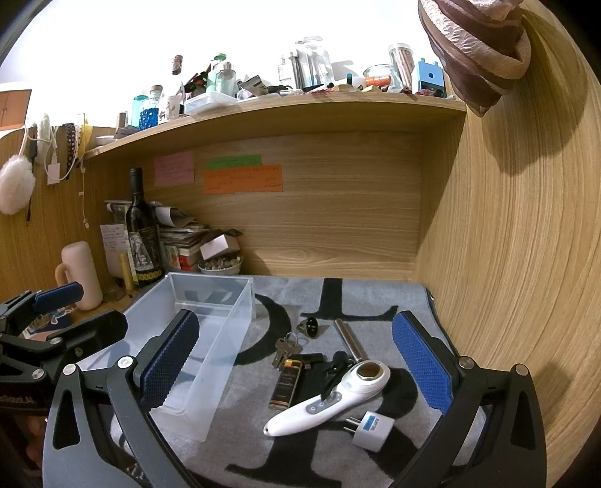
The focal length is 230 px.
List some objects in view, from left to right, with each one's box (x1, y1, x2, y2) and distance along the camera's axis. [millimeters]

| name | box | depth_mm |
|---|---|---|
| clear plastic bin | [79, 273, 254, 442] | 387 |
| dark wine bottle | [125, 167, 163, 287] | 407 |
| orange paper note | [154, 151, 194, 187] | 545 |
| clear plastic bin | [184, 92, 238, 115] | 260 |
| orange paper note | [203, 164, 283, 194] | 513 |
| clear glass jar | [215, 62, 238, 97] | 360 |
| white handheld device | [264, 360, 390, 437] | 212 |
| metal key | [272, 338, 302, 370] | 310 |
| clear glass jar | [296, 36, 335, 88] | 380 |
| silver metal tube | [334, 319, 367, 363] | 295 |
| white power adapter | [343, 411, 394, 452] | 145 |
| clear glass jar | [363, 64, 403, 93] | 296 |

